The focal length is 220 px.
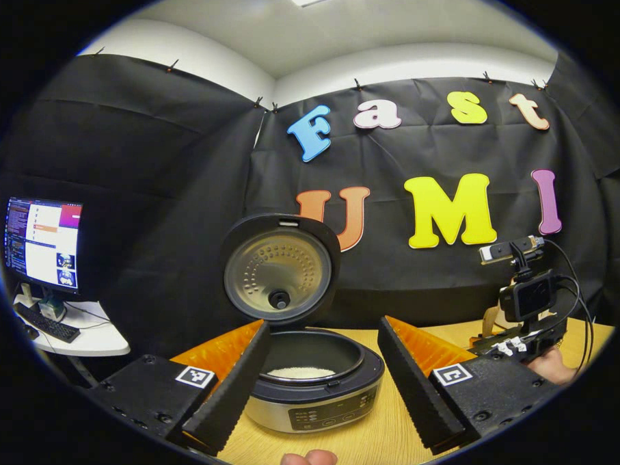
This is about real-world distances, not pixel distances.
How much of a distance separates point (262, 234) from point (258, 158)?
2.918 feet

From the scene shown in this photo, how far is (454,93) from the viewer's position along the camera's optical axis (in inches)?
24.94

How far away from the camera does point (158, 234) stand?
72.8 centimetres

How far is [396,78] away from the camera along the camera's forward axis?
2.839 feet

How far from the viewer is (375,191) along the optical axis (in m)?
0.789

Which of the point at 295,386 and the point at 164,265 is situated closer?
the point at 295,386

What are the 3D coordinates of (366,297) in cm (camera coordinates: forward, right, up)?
(73.0, 19.9, -26.6)

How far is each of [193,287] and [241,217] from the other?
0.447 metres

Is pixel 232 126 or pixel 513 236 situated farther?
pixel 232 126

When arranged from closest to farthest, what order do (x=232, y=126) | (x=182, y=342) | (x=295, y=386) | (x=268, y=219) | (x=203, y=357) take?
(x=203, y=357)
(x=295, y=386)
(x=268, y=219)
(x=182, y=342)
(x=232, y=126)

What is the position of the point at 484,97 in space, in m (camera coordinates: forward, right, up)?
(0.552, 0.782, 0.714)

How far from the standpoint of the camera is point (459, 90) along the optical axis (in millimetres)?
620

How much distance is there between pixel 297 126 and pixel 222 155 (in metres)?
0.429

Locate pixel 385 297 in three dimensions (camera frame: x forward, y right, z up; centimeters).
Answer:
(70.2, 26.5, -26.5)

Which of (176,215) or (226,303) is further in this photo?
(176,215)

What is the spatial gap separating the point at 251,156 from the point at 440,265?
1.078 metres

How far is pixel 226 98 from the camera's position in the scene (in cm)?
91.8

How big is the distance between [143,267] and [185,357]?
33.34 inches

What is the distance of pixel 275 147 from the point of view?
1.072 m

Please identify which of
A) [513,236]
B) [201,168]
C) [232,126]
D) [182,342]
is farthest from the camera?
[232,126]

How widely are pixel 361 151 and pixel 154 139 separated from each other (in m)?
0.897

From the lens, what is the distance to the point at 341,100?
93.4cm

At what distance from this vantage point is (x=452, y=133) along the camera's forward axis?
647 millimetres
